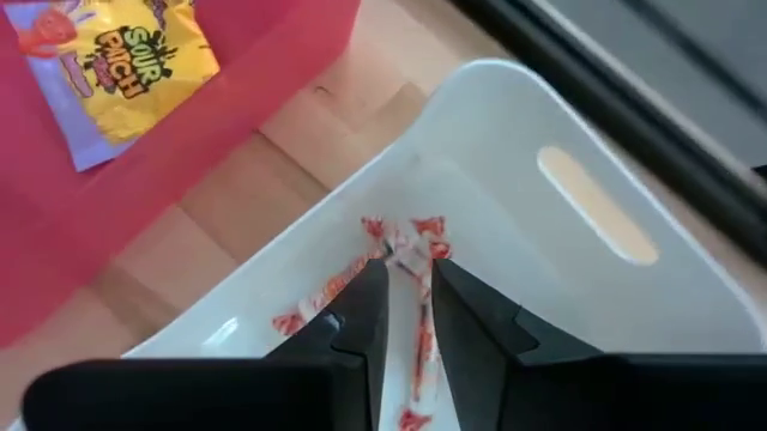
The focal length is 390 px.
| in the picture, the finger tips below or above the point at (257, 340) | above |
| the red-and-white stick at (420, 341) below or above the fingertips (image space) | below |
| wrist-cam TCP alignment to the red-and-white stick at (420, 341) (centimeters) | 0.7 to the right / 6.2 down |
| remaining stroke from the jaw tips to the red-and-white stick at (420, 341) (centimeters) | 5.1 |
